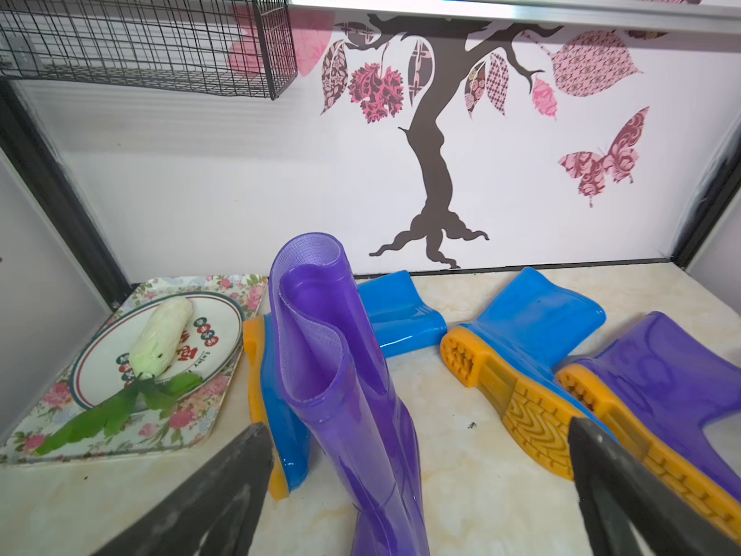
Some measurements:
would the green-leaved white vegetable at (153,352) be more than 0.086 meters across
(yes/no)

No.

